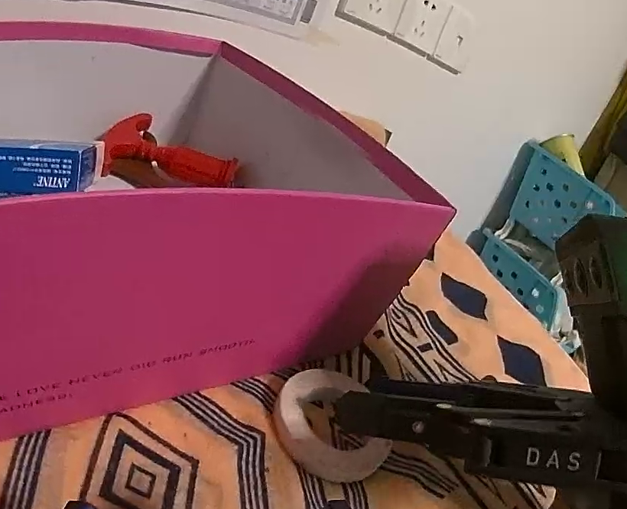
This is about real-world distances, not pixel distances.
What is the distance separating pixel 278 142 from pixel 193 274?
19.4cm

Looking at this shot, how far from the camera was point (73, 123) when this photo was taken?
31.6 cm

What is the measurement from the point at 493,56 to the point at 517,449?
0.67 m

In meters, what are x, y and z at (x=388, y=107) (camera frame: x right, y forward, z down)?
(0.103, 0.597, -0.196)

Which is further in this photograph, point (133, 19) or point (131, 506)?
point (133, 19)

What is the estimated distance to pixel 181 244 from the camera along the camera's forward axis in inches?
5.32

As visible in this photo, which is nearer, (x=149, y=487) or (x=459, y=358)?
(x=149, y=487)

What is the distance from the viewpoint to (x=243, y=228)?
148mm

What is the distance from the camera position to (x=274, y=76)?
0.32 meters

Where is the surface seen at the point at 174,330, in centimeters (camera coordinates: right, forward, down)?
(-4.9, 16.1, 2.6)

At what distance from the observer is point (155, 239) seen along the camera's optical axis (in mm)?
127

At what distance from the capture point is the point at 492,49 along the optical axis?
0.64 meters

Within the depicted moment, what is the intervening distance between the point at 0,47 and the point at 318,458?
12.40 inches

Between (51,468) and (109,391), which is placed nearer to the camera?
(51,468)

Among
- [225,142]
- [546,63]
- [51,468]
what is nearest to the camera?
[51,468]

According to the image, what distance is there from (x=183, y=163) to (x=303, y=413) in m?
0.20

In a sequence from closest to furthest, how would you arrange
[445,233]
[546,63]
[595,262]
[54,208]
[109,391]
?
1. [54,208]
2. [109,391]
3. [595,262]
4. [445,233]
5. [546,63]

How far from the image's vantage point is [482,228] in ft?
3.22

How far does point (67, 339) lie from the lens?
5.07 inches

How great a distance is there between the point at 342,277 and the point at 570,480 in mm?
126

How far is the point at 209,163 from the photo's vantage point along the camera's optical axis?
0.33 m

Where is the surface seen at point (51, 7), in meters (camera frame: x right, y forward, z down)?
(-0.180, 0.292, -0.210)

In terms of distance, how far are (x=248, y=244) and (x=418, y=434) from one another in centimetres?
10.3
